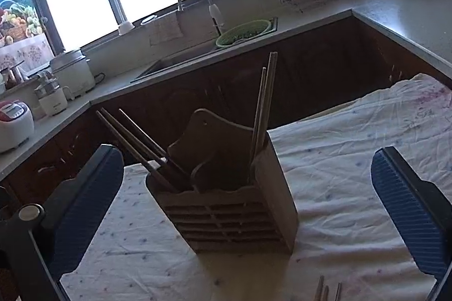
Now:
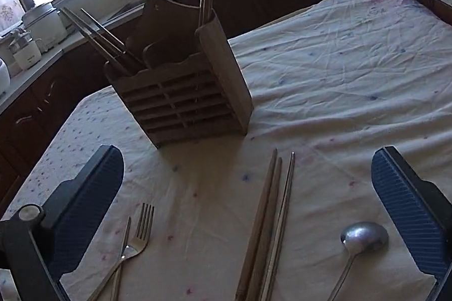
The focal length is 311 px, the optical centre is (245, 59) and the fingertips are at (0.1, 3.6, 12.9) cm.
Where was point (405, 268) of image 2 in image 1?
out of view
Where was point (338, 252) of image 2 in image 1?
out of view
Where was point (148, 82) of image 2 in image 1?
[194, 202]
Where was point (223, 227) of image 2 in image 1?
out of view
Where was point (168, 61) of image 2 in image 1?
[218, 188]
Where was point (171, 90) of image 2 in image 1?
[218, 213]
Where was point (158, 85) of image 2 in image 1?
[205, 207]
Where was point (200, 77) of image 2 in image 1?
[251, 206]
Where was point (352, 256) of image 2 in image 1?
out of view
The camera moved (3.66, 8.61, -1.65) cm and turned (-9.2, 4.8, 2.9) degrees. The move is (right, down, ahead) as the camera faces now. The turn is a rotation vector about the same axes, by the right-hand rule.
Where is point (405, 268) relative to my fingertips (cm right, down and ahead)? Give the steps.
Same point in image 1: out of view, so can't triangulate
Depth by eye ~ 15.1 cm
Right of the camera ~ 10.7 cm
Down from the camera ~ 14.0 cm
Offset = (right, down, depth) - fingertips = (10.7, 14.0, 15.1) - (0.1, 3.6, 12.9) = (10.6, 10.4, 2.2) cm
Would the fingertips close on that exact spot? no
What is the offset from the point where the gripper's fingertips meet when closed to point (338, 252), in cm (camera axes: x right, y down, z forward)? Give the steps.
Same point in image 1: out of view, so can't triangulate
Depth by eye ~ 18.8 cm
Right of the camera ~ 6.8 cm
Down from the camera ~ 14.2 cm
Offset = (right, down, depth) - fingertips = (6.8, 14.2, 18.8) - (0.1, 3.6, 12.9) = (6.7, 10.6, 5.9) cm
Would the fingertips close on that exact spot? no
